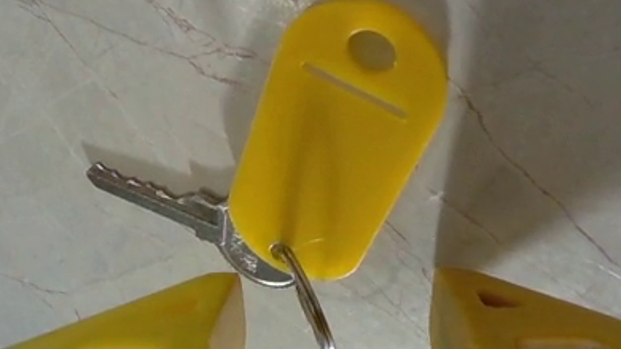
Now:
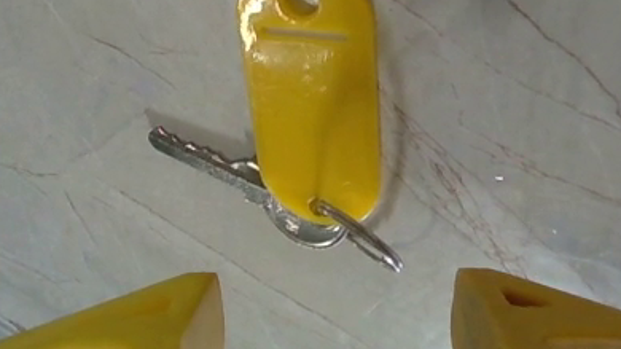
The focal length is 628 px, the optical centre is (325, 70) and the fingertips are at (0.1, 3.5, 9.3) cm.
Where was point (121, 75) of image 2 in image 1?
[145, 222]
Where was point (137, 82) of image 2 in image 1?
[162, 230]
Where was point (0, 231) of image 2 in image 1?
[0, 331]
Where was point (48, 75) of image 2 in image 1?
[64, 209]
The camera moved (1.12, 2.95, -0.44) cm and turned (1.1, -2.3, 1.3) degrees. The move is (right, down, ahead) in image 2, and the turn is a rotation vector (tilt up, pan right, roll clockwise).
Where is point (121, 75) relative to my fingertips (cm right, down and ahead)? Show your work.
Same point in image 1: (145, 222)
Lens distortion: small
Corrected for the turn = (145, 222) rotated by (-1.1, 2.3, -1.3) degrees = (175, 237)
Parallax in y = 237 - 75 = 162 px
Pixels from centre = 237 - 70 = 167 px
Depth = (focal length * move down - pixels from centre * move ahead) / parallax = (628 * 2.95 - 167 * (-0.44)) / 162 = (1852.6 - (-73.48)) / 162 = 1926.08 / 162 = 11.9 cm
Right of the camera = (x - centre x) * depth / focal length = (121 - 325) * 11.9 / 628 = -3.9 cm
Down from the camera = (y - centre y) * depth / focal length = (75 - 70) * 11.9 / 628 = 0.1 cm
Offset = (right, down, depth) - fingertips = (-3.9, 0.1, 11.9) - (0.1, 3.5, 9.3) = (-4.0, -3.4, 2.6) cm
Between the fingers? no
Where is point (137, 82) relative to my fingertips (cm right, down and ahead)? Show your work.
Same point in image 1: (162, 230)
Lens distortion: small
Corrected for the turn = (162, 230) rotated by (-1.1, 2.3, -1.3) degrees = (192, 245)
Parallax in y = 245 - 82 = 163 px
Pixels from centre = 245 - 70 = 175 px
Depth = (focal length * move down - pixels from centre * move ahead) / parallax = (628 * 2.95 - 175 * (-0.44)) / 163 = (1852.6 - (-77)) / 163 = 1929.6 / 163 = 11.8 cm
Right of the camera = (x - centre x) * depth / focal length = (137 - 325) * 11.8 / 628 = -3.5 cm
Down from the camera = (y - centre y) * depth / focal length = (82 - 70) * 11.8 / 628 = 0.2 cm
Offset = (right, down, depth) - fingertips = (-3.5, 0.2, 11.8) - (0.1, 3.5, 9.3) = (-3.6, -3.3, 2.5) cm
Between the fingers? no
